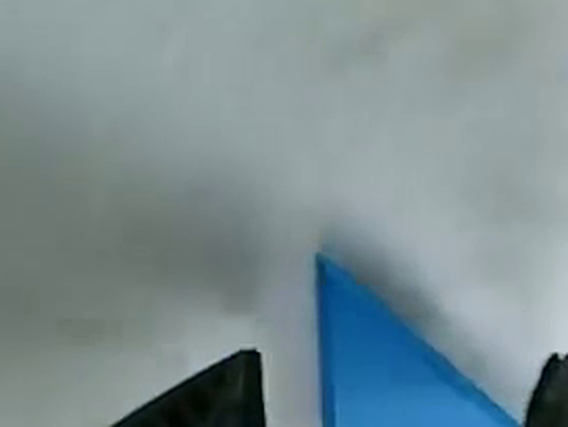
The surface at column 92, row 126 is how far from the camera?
13.2 centimeters.
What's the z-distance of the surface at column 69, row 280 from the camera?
13.6 centimeters.
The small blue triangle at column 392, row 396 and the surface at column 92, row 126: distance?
5.7 centimeters.
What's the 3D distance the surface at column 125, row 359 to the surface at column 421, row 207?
4.9 centimeters.
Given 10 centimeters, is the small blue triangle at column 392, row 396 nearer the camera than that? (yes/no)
No.
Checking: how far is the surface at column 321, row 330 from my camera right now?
13.6 centimeters.
